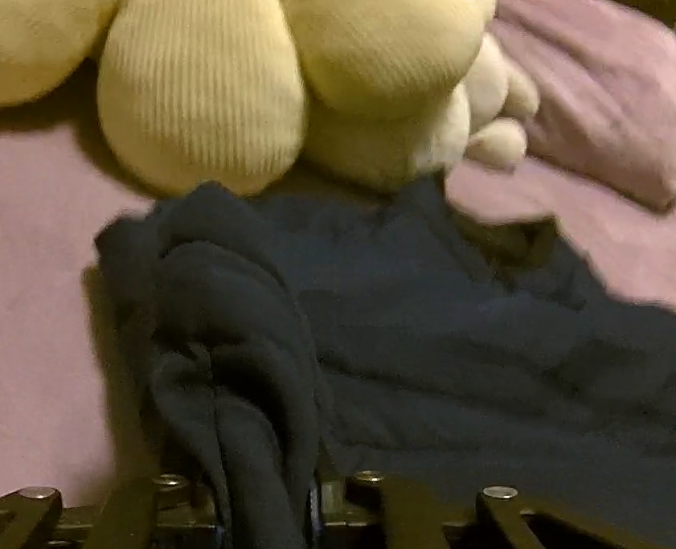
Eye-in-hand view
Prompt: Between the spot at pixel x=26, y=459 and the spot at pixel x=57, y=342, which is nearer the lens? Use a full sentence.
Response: Of the spot at pixel x=26, y=459 and the spot at pixel x=57, y=342, the one nearer the lens is the spot at pixel x=26, y=459.

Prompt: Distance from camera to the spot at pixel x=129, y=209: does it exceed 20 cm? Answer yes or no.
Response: Yes

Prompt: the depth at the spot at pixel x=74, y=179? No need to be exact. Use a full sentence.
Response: Measured from the camera, the spot at pixel x=74, y=179 is 37 cm away.

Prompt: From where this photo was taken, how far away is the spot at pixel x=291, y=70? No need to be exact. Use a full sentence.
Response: By my estimate, the spot at pixel x=291, y=70 is 40 cm from the camera.

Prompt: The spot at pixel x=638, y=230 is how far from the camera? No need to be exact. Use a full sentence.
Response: The camera is separated from the spot at pixel x=638, y=230 by 68 cm.

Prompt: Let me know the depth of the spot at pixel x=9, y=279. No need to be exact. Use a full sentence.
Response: Seen from the camera, the spot at pixel x=9, y=279 lies at a depth of 28 cm.

